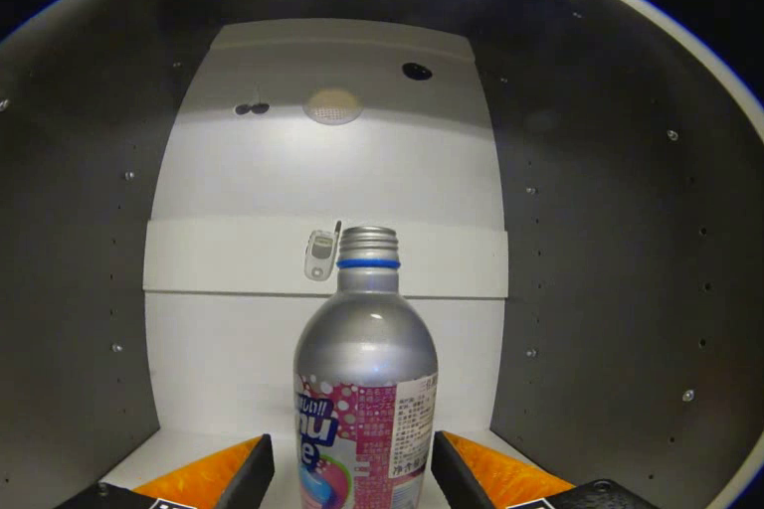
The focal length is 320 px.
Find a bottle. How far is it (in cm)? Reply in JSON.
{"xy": [366, 364], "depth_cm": 11.5}
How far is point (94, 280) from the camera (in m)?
0.18
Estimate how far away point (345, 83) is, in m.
0.28
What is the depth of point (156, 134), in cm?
23.1
